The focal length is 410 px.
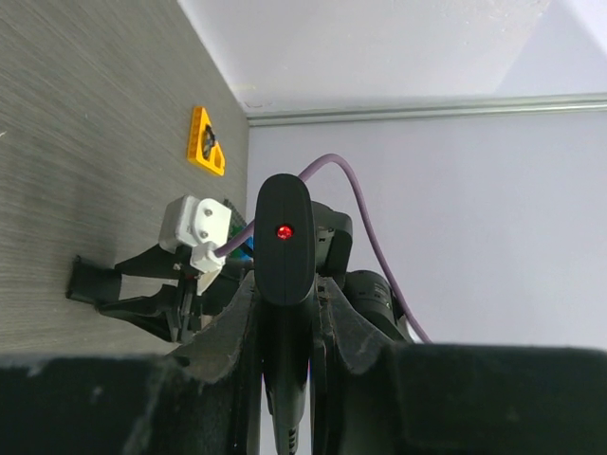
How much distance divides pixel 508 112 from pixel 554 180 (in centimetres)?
19.1

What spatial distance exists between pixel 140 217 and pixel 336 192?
1.882 feet

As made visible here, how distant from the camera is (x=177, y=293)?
1.091 feet

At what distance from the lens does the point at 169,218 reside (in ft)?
1.016

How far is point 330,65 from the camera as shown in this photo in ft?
2.745

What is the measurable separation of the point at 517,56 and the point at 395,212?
1.311 feet

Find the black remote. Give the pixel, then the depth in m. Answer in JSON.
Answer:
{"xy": [282, 227], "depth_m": 0.097}

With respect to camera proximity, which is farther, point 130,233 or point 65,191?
point 130,233

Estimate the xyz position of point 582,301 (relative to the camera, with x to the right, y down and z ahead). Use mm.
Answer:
(599, 160, 875)

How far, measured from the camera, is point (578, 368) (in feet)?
0.111

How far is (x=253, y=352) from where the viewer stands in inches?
3.24

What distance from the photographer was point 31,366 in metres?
0.033

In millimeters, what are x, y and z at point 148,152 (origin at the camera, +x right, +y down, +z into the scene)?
(-195, -95, 513)

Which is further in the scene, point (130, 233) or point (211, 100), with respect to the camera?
point (211, 100)

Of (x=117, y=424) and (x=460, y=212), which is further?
(x=460, y=212)

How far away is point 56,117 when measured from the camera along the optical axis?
35.5cm

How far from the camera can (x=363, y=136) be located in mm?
1011

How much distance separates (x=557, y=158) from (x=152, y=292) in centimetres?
91.7
